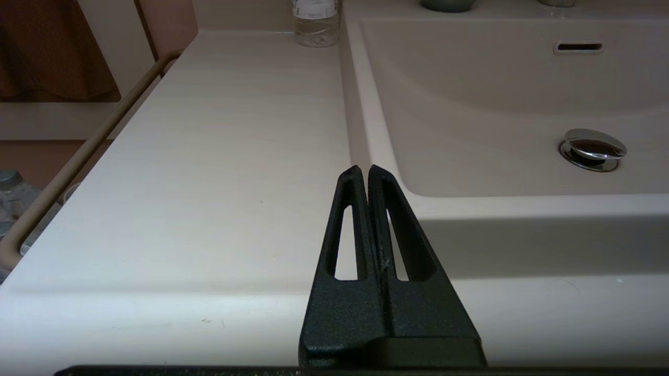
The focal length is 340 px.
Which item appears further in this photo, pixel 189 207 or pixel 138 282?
pixel 189 207

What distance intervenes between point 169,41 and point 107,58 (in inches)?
4.23

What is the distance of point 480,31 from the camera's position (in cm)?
42.6

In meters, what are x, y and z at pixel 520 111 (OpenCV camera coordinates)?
(0.261, -0.115, 0.468)

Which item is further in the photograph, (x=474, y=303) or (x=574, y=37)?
(x=574, y=37)

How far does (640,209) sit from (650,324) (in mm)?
71

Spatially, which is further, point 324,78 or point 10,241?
point 324,78

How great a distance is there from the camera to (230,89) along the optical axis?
397 mm

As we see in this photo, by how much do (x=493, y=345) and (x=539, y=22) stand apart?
420mm

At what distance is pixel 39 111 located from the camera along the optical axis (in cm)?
62.4

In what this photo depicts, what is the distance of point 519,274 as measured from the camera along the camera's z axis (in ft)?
0.682

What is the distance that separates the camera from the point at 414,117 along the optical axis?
41.4cm

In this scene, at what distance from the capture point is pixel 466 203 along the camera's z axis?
17.4cm

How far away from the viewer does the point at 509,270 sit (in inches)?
8.02

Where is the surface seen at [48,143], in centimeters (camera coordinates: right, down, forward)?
(-58.3, -10.1, 67.8)

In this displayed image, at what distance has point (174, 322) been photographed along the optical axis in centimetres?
19.2

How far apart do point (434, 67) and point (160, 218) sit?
37.5 cm

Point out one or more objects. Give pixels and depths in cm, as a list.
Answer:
- counter (219, 172): 28.9 cm
